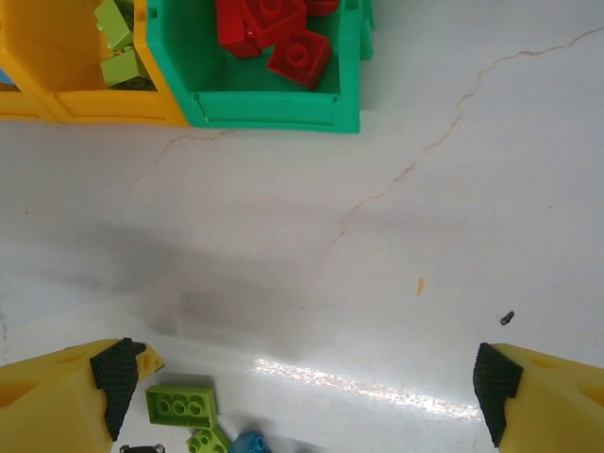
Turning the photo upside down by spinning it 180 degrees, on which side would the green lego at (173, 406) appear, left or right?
Right
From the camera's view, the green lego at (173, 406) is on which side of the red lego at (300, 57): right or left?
Left
